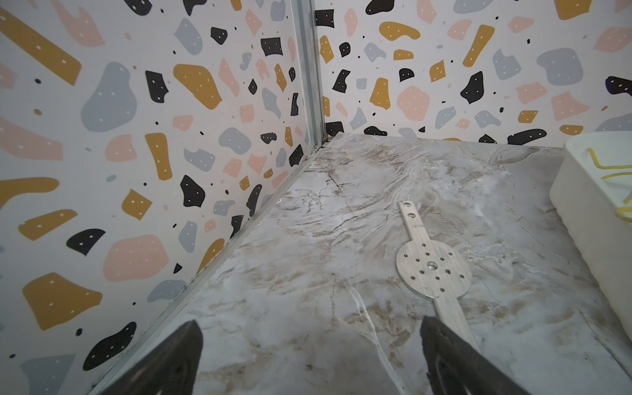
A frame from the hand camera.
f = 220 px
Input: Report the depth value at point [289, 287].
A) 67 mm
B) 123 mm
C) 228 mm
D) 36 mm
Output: C) 228 mm
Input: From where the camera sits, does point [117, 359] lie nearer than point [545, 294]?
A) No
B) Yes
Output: A) No
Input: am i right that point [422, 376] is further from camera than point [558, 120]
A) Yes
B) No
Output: B) No
